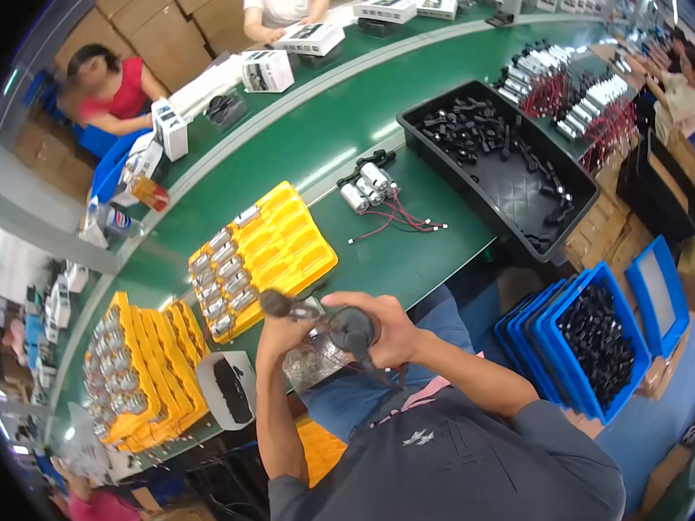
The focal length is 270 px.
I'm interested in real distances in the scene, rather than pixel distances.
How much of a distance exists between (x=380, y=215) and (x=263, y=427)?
44.1cm

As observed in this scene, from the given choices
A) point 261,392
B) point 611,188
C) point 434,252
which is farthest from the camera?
point 611,188

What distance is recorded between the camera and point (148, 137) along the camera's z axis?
0.66 m

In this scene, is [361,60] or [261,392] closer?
[261,392]

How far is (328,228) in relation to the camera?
547 mm

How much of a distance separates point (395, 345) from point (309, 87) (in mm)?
783

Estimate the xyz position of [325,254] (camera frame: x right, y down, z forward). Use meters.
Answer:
(-0.041, -0.012, 0.509)

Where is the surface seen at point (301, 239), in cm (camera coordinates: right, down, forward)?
(-9.3, -4.3, 53.6)

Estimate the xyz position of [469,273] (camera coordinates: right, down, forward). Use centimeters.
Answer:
(60.8, 6.7, 123.5)

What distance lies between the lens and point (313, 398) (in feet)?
2.05

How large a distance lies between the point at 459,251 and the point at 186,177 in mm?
790

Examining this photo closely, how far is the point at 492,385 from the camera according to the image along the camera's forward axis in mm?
282

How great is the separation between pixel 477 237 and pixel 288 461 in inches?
20.86

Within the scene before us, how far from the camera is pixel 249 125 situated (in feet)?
2.32

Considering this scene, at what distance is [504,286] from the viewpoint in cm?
111.8

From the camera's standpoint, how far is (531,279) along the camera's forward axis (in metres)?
0.98

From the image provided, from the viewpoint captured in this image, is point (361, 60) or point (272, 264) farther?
point (361, 60)

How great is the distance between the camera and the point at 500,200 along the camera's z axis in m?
1.34

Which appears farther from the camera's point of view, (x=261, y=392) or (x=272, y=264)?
(x=272, y=264)

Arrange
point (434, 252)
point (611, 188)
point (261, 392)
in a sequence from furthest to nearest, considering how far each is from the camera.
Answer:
point (611, 188)
point (434, 252)
point (261, 392)

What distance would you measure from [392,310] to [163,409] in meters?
0.43

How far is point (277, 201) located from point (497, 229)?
0.47 meters

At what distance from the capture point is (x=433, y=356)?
294 millimetres
